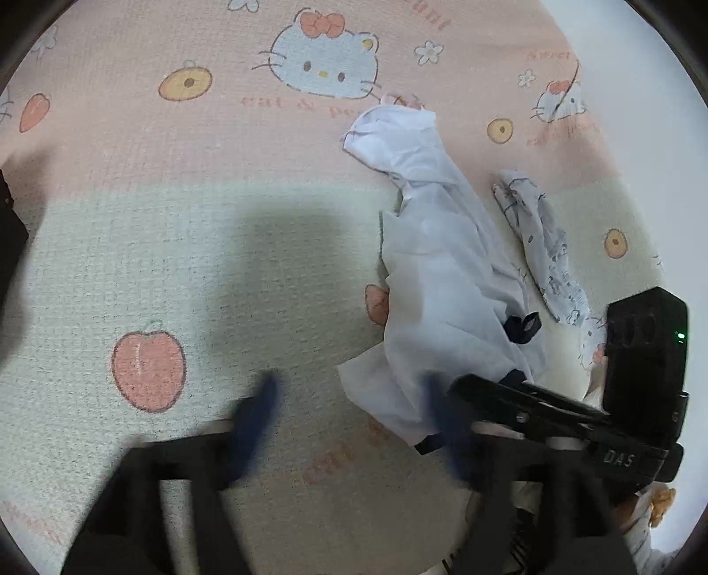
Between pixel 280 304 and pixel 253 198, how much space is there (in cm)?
10.0

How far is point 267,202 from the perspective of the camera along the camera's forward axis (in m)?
0.226

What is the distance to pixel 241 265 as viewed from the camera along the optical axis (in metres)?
0.204

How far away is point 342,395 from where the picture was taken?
207 mm

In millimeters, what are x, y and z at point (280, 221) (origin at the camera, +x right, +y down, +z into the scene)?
(-60, -67, 227)

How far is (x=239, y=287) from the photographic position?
19.9cm

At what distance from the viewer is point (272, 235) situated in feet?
0.726

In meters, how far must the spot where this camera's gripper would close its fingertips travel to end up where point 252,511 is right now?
0.140

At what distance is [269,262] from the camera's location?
215 millimetres

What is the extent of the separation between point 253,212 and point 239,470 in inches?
8.10

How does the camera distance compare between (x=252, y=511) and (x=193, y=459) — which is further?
(x=252, y=511)

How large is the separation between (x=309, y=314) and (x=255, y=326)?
44 millimetres

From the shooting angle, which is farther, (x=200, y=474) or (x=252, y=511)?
(x=252, y=511)

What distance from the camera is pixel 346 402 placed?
0.678 feet

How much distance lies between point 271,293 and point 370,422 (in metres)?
0.133

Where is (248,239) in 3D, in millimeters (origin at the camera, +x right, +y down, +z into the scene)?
(-84, -49, 212)

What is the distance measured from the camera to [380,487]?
0.192m

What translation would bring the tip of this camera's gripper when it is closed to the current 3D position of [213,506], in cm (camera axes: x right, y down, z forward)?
(-3.6, 2.1, -8.0)

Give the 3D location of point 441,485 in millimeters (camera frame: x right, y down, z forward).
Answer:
(91, 186, 213)

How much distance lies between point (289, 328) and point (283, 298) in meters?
0.024

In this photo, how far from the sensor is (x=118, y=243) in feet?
0.514
